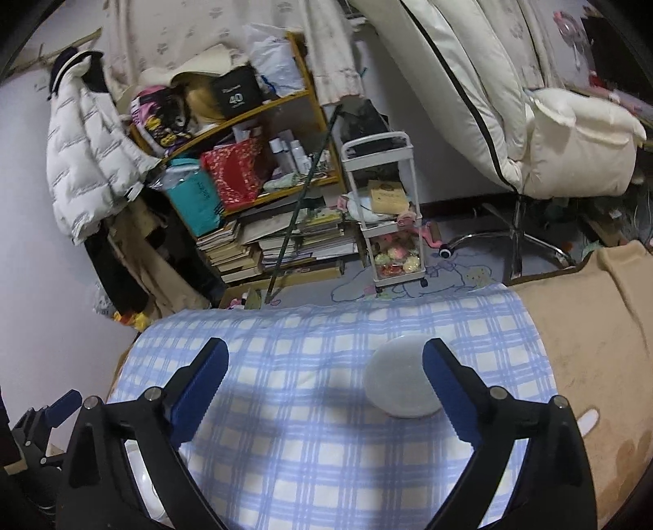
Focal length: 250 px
which farther the spot at pixel (235, 303) or the spot at pixel (141, 186): the spot at pixel (235, 303)
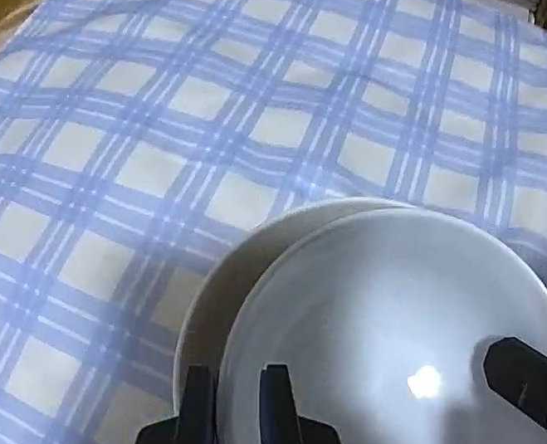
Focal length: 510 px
which farther the spot at pixel (124, 343) or the spot at pixel (291, 120): the spot at pixel (291, 120)
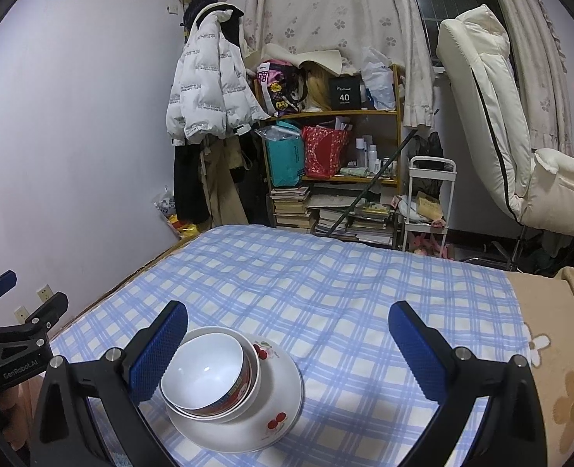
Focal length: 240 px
which farther the spot at pixel (475, 336) or the spot at pixel (307, 118): the spot at pixel (307, 118)
